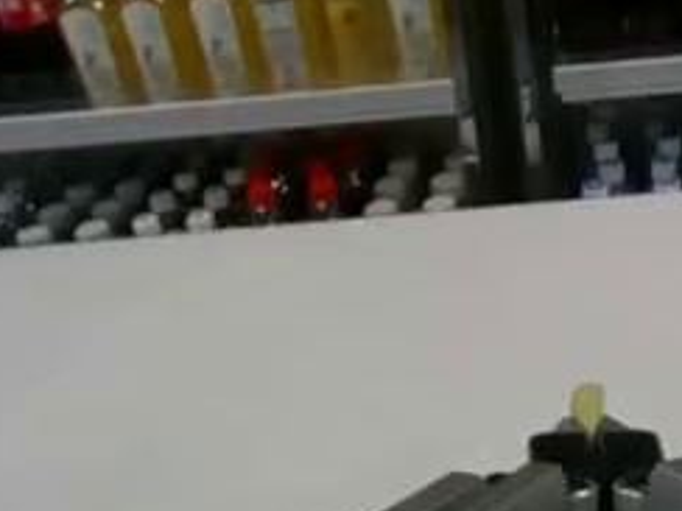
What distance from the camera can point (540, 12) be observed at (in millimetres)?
958

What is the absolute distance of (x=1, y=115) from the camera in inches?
45.66

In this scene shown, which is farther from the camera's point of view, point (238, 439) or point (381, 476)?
point (238, 439)

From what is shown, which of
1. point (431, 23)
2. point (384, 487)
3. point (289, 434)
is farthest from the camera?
point (431, 23)

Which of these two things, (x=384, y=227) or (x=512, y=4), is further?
(x=512, y=4)

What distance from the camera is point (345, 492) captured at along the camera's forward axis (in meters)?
0.34

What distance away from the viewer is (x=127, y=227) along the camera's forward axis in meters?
1.26

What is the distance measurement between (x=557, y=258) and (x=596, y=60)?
1.807 feet

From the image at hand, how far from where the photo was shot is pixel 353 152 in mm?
1186

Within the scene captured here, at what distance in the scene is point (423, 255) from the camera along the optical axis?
1.623 feet

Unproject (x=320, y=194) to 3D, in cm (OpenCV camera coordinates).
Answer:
(-1.9, -7.1, 110.9)

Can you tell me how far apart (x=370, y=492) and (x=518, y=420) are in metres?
0.06

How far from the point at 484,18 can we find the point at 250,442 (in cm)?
60.2

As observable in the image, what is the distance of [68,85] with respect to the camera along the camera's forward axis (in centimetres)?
114.7

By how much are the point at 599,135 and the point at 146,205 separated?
59.7 centimetres

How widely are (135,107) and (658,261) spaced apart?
0.78 meters

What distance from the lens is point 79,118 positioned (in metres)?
1.12

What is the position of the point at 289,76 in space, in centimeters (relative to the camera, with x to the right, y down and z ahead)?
(-5.1, -19.7, 106.0)

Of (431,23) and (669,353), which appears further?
(431,23)

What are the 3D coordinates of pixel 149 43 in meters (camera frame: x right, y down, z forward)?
(-0.199, -0.231, 1.084)

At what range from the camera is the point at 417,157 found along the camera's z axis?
1.24 meters

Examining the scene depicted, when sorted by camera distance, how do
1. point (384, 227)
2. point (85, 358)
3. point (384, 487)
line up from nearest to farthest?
point (384, 487), point (85, 358), point (384, 227)

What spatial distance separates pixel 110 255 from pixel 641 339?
0.32 metres
